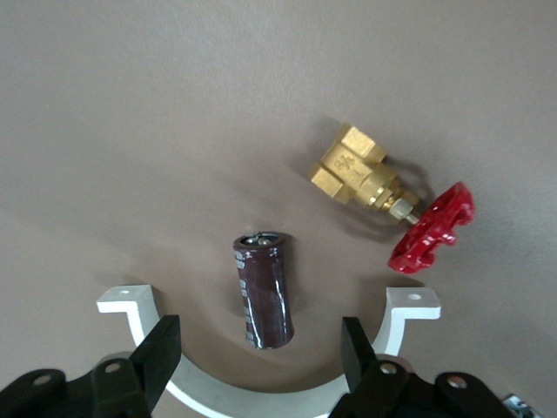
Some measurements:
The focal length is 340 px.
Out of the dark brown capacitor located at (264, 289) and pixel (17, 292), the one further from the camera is pixel (17, 292).
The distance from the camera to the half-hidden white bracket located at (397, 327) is 18.2 cm.
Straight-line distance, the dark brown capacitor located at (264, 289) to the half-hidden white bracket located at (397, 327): 7.5 cm.
